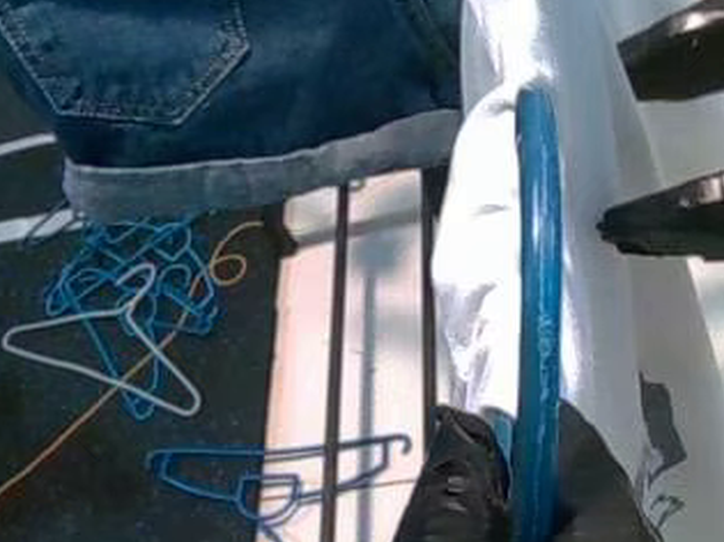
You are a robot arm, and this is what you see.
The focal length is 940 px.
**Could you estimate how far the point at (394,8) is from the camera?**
Depth: 52.3 centimetres.

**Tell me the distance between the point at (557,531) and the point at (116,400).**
Close to 121.5 centimetres.

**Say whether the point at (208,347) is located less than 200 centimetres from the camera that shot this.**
yes

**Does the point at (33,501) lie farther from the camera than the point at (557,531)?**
yes

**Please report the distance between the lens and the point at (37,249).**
It's 143.7 centimetres away.

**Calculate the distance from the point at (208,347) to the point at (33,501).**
I get 29.4 centimetres.

